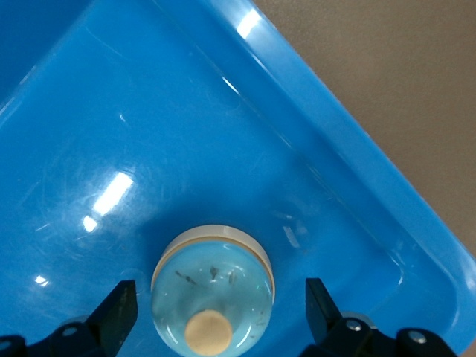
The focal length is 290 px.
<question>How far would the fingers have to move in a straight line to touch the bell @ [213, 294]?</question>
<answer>My estimate: 0.039 meters.</answer>
